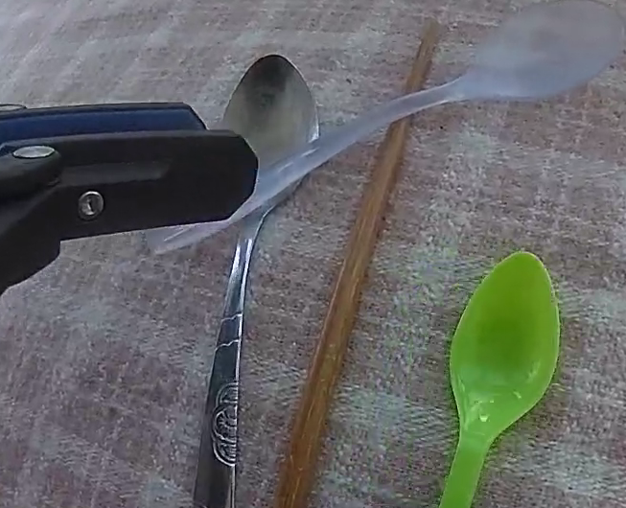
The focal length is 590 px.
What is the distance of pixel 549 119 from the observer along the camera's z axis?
0.158m

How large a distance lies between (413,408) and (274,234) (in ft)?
0.212

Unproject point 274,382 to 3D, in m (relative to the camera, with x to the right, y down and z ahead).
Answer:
(-0.010, 0.032, 0.146)

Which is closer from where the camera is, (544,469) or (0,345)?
(544,469)

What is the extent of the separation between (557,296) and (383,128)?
0.239 ft

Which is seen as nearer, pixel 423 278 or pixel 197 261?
pixel 423 278

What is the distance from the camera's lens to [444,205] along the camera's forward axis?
15.4 cm

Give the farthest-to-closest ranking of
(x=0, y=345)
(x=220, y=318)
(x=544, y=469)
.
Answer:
1. (x=0, y=345)
2. (x=220, y=318)
3. (x=544, y=469)

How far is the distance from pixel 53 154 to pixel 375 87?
0.116 meters

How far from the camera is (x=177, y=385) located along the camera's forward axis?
0.155m

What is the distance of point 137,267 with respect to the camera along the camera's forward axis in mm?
180

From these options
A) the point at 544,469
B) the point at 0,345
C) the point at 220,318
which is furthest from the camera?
the point at 0,345

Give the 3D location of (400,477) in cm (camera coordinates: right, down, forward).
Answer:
(1.9, 5.0, 12.5)

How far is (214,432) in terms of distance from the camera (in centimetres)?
14.4

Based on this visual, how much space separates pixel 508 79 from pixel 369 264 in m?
0.074

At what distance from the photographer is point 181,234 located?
18.0cm

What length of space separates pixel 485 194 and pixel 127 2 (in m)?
0.215

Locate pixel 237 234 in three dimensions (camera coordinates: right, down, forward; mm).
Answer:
(-22, -6, 172)

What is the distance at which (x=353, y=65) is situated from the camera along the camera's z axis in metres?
0.191

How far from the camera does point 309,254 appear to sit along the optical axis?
161mm

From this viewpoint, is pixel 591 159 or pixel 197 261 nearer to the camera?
pixel 591 159

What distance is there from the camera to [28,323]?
18.8 cm

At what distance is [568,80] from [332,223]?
8.3 centimetres
